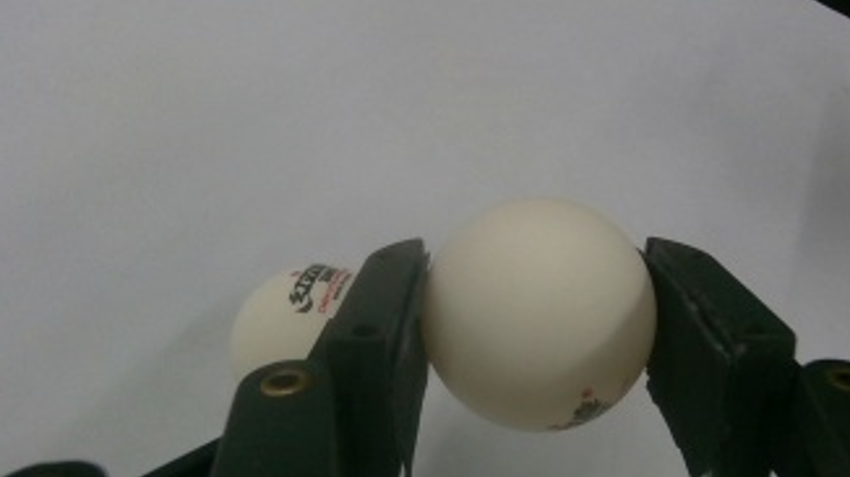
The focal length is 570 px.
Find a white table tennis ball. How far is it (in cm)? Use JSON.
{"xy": [541, 316], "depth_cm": 6.9}
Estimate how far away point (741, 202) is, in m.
0.23
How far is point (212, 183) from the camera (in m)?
0.18
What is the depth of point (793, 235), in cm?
23.1
